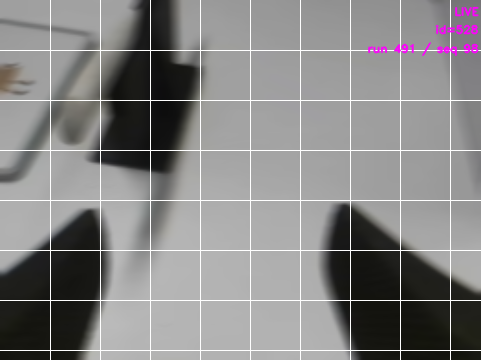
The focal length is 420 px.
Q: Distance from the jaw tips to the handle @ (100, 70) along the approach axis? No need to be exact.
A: 188 millimeters
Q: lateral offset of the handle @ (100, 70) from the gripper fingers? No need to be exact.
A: 77 millimeters left
